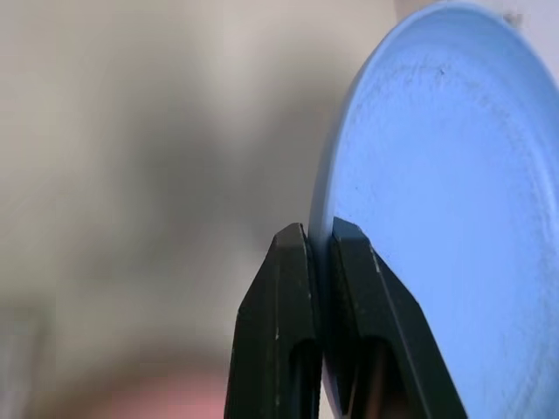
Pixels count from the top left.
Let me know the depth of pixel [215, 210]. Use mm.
~195 mm
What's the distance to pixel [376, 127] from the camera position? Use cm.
~12.8 cm
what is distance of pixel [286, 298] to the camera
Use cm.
~6.5 cm
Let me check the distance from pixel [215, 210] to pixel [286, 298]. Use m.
~0.136 m
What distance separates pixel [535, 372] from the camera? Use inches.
~6.8 in
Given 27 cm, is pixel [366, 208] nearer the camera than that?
yes
